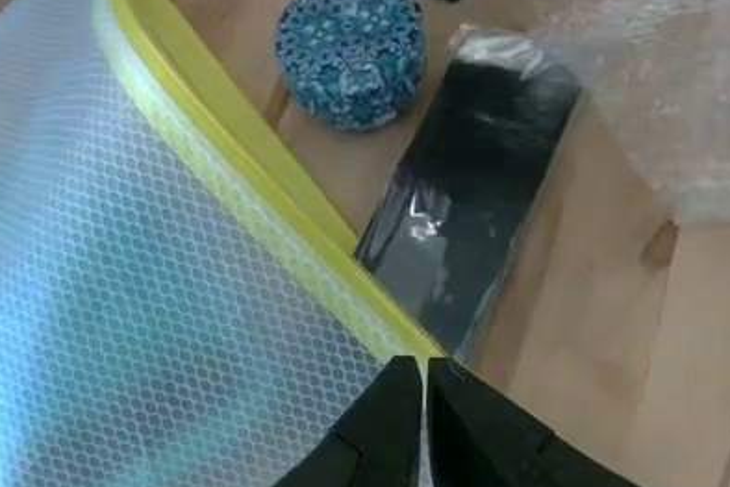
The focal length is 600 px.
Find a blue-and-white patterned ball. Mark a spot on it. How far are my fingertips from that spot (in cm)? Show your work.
Where the fingertips would meet: at (416, 384), depth: about 11.0 cm
Blue-and-white patterned ball: at (349, 49), depth: about 24.9 cm
Ahead = object depth - fingertip depth = 24.9 - 11.0 = 13.9 cm
Right of the fingertips: about -1.5 cm
Down from the fingertips: about -11.5 cm
Total distance = sqrt(ahead^2 + right^2 + down^2) = sqrt(13.9^2 + (-1.5)^2 + (-11.5)^2) = 18.1 cm
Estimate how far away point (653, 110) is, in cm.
25.5
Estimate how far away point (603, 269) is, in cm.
24.3
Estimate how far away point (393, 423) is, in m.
0.077
